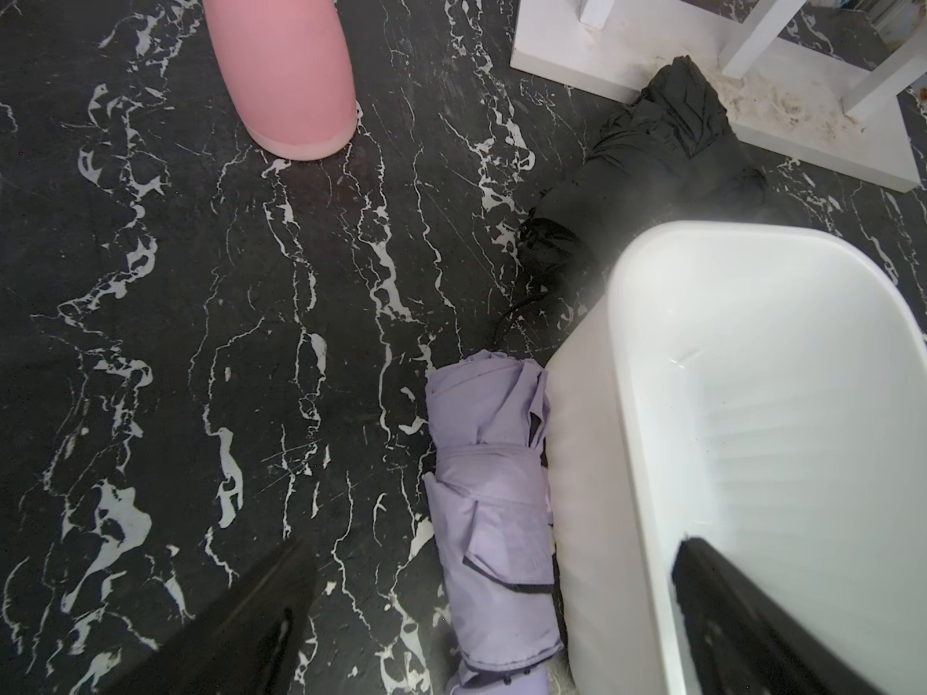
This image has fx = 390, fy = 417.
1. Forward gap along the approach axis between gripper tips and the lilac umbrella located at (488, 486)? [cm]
8.3 centimetres
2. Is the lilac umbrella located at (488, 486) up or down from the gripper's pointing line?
Down
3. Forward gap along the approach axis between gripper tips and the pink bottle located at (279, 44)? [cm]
20.5 centimetres
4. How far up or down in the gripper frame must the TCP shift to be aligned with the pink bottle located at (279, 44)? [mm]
Up: 128 millimetres
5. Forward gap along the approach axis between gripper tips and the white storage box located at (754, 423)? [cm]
14.3 centimetres
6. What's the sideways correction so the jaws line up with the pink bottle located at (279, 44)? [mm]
Left: 124 millimetres
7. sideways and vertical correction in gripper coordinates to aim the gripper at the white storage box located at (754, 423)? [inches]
Right: 6.7 inches, down: 2.9 inches
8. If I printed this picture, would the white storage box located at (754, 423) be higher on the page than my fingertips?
Yes
